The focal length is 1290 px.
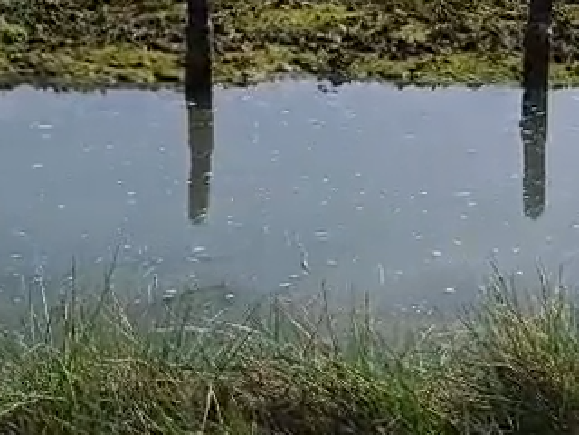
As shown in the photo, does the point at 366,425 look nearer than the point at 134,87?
Yes

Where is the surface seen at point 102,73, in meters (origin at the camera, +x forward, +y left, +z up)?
(17.37, 2.46, 1.91)

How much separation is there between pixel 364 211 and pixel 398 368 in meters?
6.49

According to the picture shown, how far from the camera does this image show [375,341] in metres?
6.24

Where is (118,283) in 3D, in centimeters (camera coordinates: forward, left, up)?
(1040, 133, -51)

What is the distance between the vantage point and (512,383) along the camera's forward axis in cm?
573

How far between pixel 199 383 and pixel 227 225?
6291 mm

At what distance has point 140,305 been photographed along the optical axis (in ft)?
29.9

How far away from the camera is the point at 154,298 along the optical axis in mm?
9115

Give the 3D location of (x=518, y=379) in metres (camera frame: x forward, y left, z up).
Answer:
(5.71, -1.02, -0.72)

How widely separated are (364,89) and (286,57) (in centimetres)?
157

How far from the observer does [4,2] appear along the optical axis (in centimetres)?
2030

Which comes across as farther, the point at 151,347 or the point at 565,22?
the point at 565,22

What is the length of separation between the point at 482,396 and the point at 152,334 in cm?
157

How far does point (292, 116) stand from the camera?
51.6 feet

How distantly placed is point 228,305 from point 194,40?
266 inches

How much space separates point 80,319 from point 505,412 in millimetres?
2032

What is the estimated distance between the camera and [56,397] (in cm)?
555

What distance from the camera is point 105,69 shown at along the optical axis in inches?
688

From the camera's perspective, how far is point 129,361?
224 inches

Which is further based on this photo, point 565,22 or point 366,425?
point 565,22
